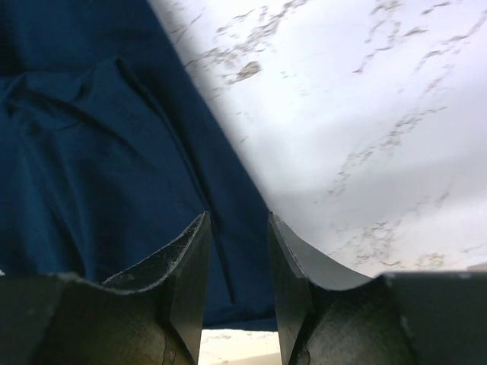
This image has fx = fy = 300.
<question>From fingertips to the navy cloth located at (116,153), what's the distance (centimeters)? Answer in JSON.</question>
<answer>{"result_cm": 9.1}</answer>
